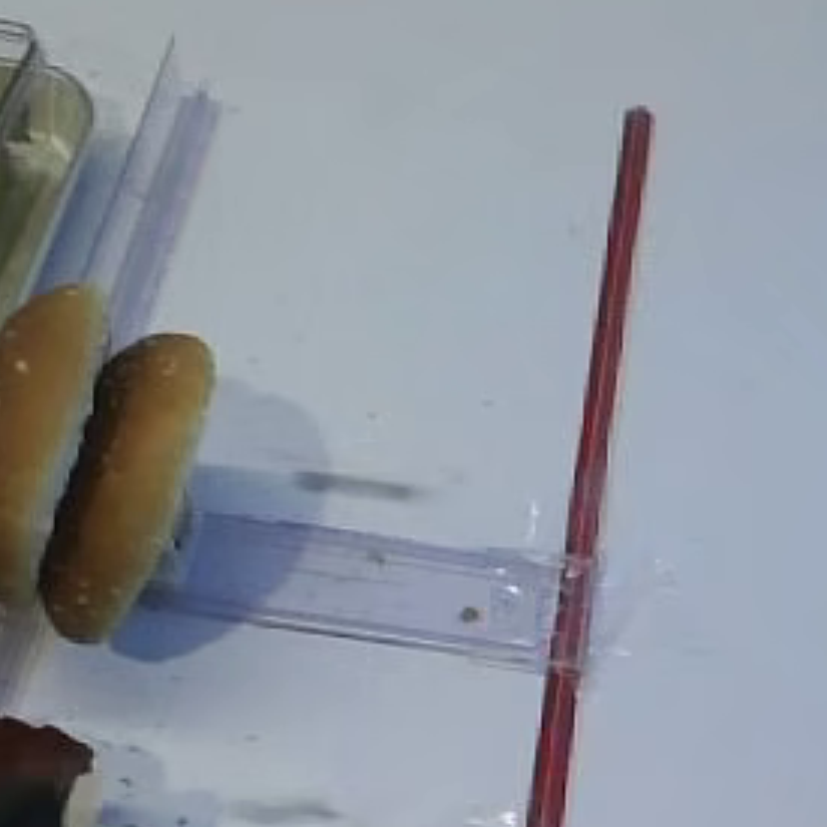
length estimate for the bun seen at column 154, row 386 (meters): 0.089
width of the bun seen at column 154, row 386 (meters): 0.029
